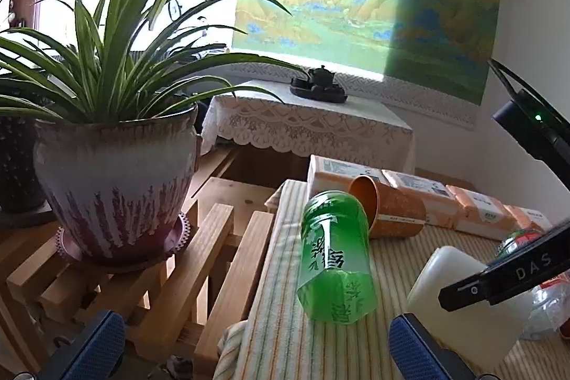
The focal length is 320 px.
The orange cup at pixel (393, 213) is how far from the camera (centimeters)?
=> Around 33.7 cm
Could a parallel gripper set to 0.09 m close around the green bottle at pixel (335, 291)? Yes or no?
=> Yes
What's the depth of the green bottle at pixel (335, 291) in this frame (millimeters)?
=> Around 231 mm
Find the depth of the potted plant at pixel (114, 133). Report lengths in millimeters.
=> Around 213 mm
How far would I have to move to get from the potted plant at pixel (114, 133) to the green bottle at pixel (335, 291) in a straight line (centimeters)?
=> Around 20.0 cm
